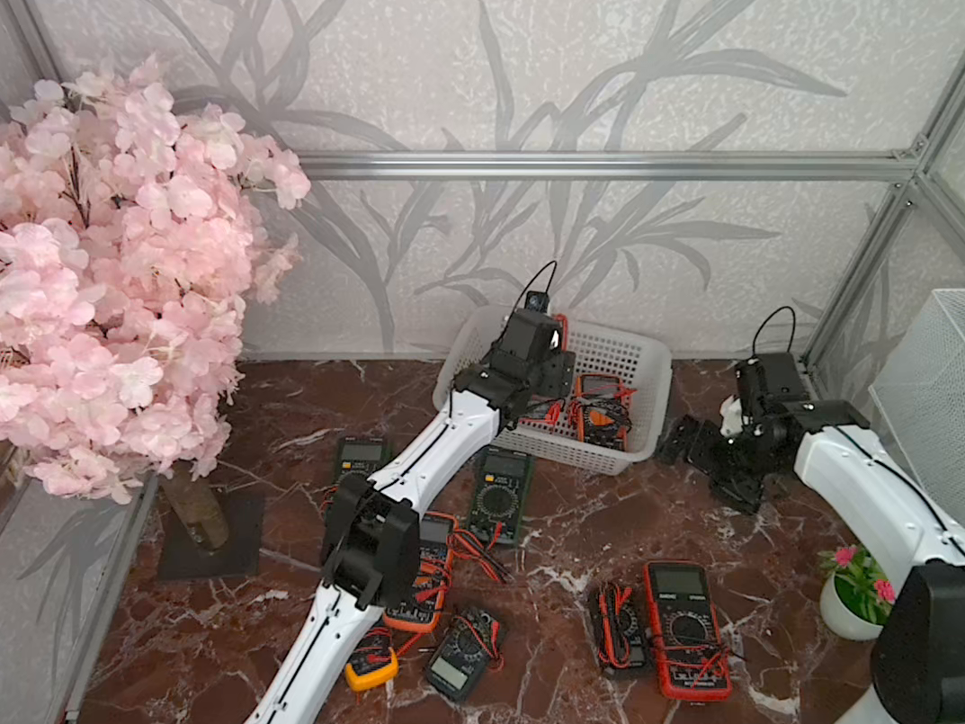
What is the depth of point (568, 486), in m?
1.058
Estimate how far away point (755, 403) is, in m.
0.735
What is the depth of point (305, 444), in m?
1.108
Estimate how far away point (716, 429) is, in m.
0.822
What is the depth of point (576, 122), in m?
0.937
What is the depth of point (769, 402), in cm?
70.8
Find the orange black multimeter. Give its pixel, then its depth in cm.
(600, 413), 107.8 cm
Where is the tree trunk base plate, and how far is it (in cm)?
(238, 556), 96.5 cm
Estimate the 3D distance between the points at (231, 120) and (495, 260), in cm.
57.4
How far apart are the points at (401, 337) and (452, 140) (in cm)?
39.6
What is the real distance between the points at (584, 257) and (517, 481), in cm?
39.7
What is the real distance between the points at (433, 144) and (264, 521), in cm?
61.7
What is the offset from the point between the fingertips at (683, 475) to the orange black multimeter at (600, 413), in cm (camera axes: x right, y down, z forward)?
-7.9, -8.6, 17.2
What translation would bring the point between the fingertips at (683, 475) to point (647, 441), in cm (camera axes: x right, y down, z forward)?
-2.6, -4.4, 8.2
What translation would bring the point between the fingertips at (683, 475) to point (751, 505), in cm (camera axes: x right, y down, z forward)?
6.2, 3.2, -7.5
